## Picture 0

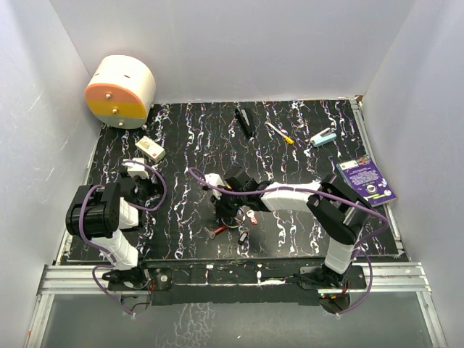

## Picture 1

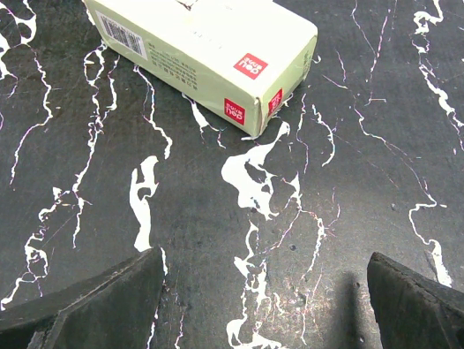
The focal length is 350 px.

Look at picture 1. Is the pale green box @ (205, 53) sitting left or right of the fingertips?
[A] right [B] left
B
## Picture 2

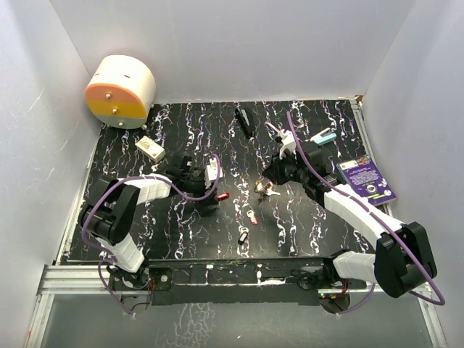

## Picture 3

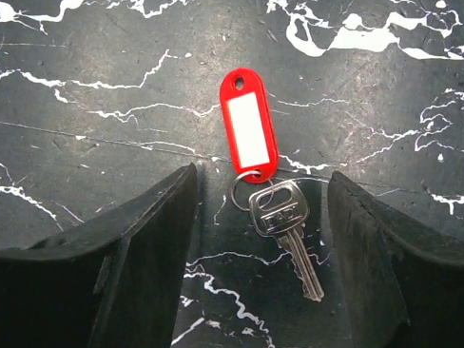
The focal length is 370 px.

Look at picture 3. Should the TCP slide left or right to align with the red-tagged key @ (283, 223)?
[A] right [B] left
A
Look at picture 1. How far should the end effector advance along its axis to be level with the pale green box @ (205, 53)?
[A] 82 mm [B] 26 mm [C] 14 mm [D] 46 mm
A
